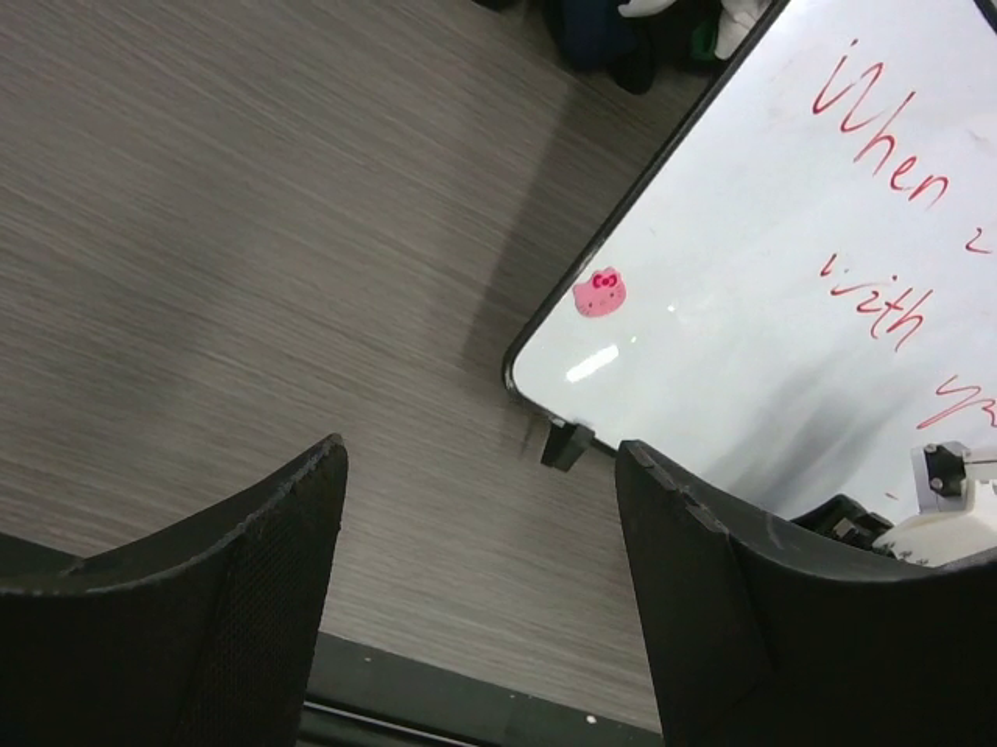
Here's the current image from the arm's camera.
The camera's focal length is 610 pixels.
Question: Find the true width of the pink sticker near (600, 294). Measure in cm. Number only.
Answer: 2.6

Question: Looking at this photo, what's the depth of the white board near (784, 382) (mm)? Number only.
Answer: 367

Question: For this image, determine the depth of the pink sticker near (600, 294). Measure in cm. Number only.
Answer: 31.0

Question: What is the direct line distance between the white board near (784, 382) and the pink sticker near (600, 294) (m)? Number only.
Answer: 0.141

